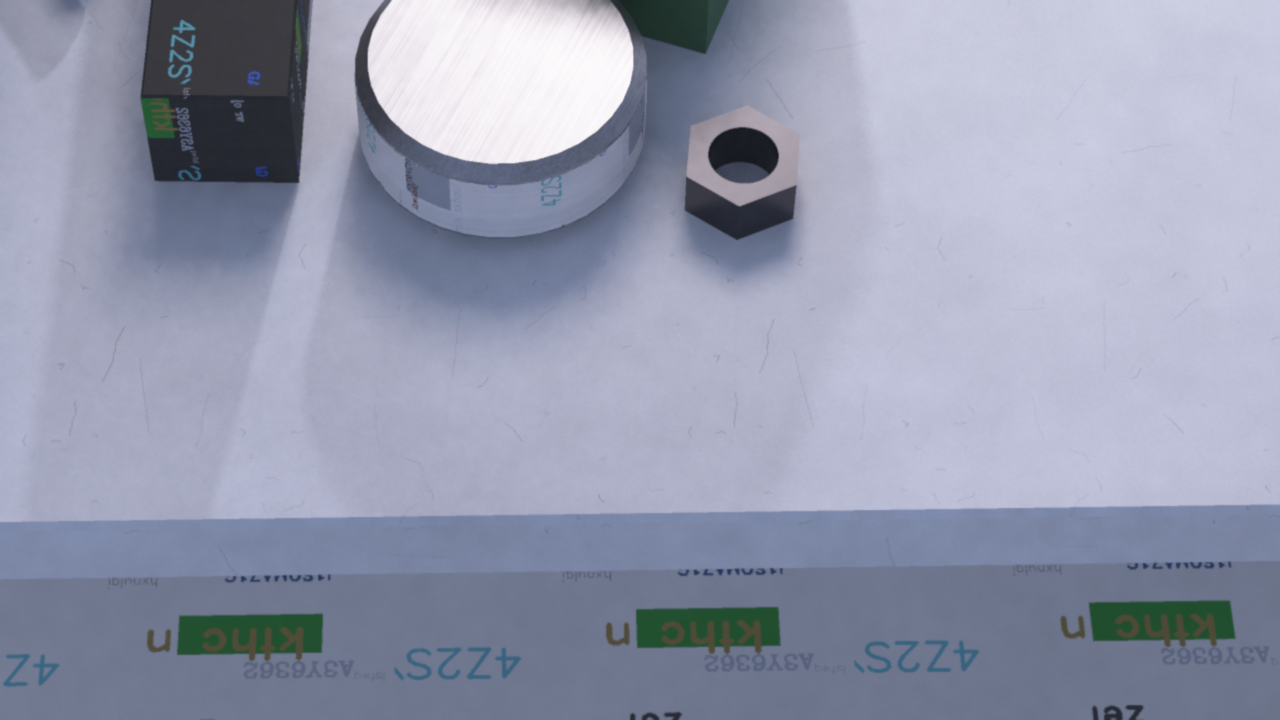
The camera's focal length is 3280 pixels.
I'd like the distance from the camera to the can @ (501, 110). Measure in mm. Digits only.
939
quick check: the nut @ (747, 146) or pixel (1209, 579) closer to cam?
nut @ (747, 146)
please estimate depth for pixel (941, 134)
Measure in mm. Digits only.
981
